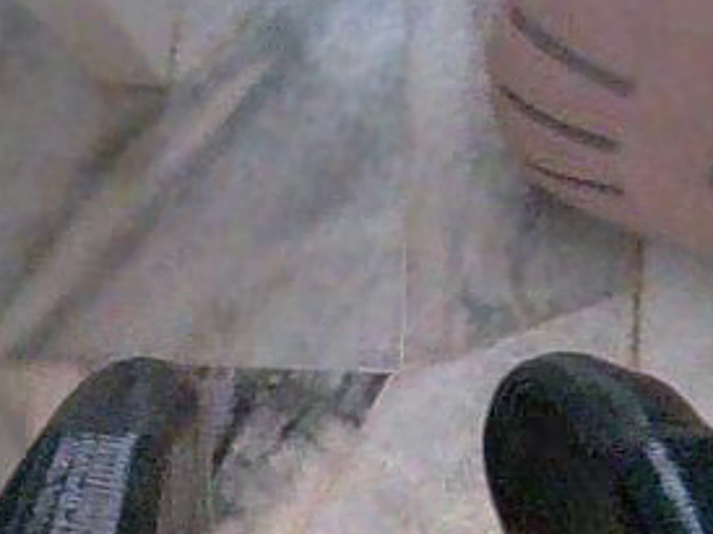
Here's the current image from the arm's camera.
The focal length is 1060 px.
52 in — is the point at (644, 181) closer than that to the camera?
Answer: Yes
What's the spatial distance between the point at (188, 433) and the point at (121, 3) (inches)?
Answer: Just about 21.6 in.
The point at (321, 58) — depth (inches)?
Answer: Looks like 27.7 in.
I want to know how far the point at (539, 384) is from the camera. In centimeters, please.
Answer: I'd estimate 9.4 cm.
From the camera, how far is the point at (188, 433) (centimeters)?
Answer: Approximately 8.4 cm.
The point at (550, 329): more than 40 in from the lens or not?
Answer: No
